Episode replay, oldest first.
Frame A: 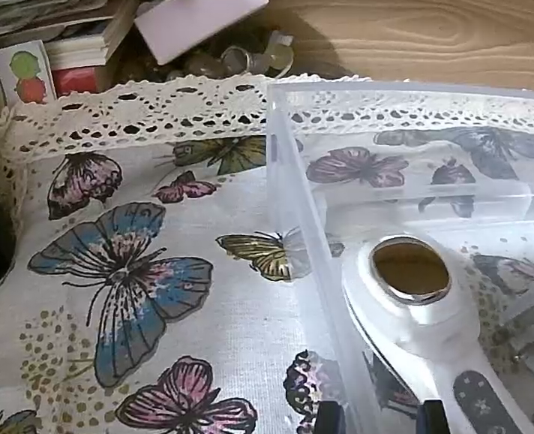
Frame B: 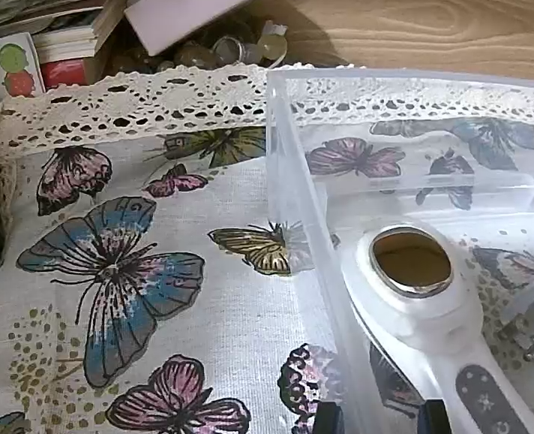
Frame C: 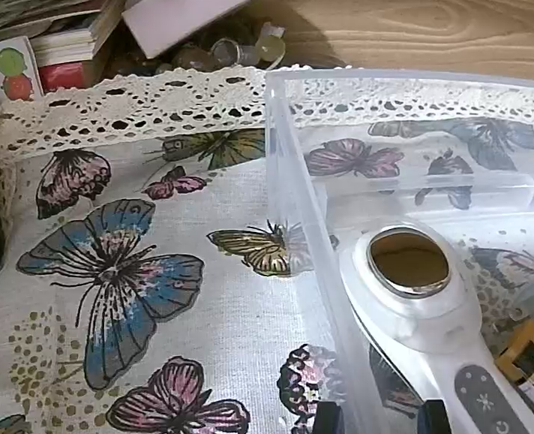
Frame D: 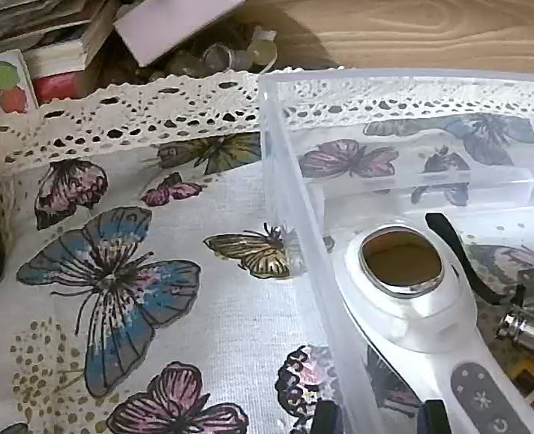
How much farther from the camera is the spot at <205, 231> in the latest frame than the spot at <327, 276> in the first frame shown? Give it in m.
0.107 m.
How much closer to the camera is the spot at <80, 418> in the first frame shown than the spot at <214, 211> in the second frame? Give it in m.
0.067 m.
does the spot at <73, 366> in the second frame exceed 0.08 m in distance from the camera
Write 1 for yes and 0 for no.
1
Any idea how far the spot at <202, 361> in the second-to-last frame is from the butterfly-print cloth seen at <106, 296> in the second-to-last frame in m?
0.055 m.
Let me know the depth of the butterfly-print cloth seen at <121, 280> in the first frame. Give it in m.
0.201 m.
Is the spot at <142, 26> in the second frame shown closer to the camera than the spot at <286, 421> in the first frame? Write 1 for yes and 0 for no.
0
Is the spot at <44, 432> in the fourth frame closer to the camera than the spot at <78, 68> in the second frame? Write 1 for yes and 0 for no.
1
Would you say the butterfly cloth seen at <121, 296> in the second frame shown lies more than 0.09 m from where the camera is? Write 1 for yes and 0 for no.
1
